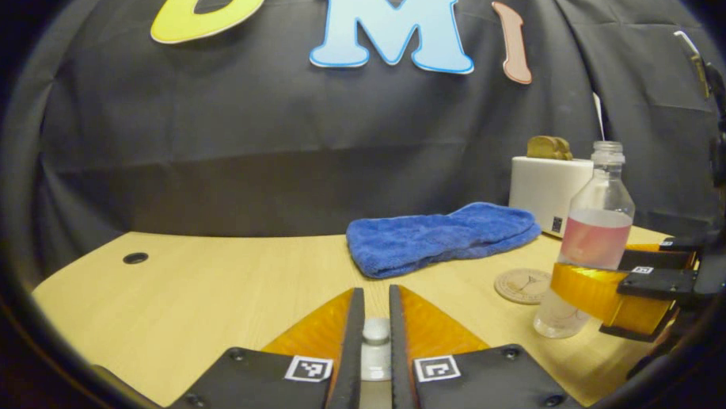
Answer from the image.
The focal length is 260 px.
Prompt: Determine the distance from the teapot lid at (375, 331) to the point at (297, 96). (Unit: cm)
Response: approximately 48.7 cm

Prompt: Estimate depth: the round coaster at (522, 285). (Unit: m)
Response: approximately 0.271 m

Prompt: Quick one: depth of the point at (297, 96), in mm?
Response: approximately 451 mm

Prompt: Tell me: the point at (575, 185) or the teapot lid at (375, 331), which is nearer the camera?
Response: the teapot lid at (375, 331)

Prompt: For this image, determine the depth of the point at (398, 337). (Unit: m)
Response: approximately 0.088 m

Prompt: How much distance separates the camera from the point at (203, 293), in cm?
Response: approximately 27.8 cm

